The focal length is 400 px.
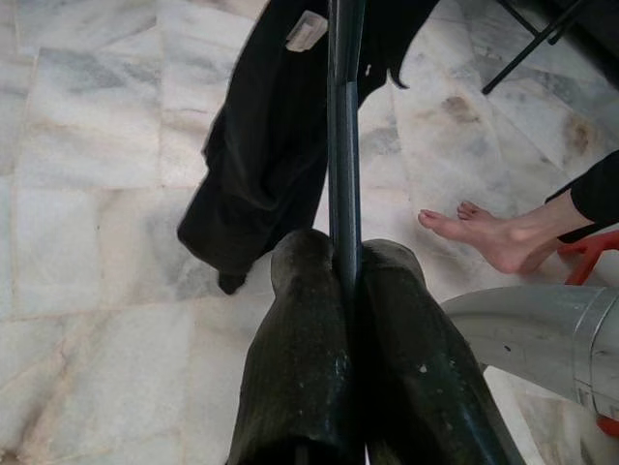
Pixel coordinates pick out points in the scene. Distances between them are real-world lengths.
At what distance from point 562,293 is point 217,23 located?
1.01 metres

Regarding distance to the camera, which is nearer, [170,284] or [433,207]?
[170,284]

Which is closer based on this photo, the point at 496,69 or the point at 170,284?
the point at 170,284

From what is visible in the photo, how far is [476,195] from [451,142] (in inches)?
6.32

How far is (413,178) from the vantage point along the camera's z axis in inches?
38.88

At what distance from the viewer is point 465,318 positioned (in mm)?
388

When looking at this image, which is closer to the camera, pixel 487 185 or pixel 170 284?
pixel 170 284

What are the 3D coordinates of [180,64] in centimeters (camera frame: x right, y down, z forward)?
(-31.6, -40.4, 94.0)

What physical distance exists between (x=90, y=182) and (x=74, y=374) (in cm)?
36.6

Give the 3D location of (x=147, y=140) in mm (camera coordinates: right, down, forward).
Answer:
(-357, -199, 851)

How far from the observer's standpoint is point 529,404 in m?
0.89

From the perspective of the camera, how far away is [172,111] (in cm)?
89.0

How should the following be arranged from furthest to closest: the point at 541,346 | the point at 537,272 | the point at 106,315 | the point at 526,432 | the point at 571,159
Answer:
the point at 571,159, the point at 537,272, the point at 526,432, the point at 106,315, the point at 541,346

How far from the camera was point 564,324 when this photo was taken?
29.5 centimetres

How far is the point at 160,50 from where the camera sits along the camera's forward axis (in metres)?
0.94

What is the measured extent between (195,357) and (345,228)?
28.34 inches

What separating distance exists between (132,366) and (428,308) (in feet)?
2.46

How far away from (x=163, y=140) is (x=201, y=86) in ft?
0.57

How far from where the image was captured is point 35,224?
737mm

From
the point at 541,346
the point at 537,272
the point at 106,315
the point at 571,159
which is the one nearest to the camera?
the point at 541,346

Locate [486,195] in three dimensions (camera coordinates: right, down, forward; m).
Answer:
(0.460, -0.099, 1.033)

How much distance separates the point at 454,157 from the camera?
1.05 meters

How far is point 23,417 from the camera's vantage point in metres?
0.63
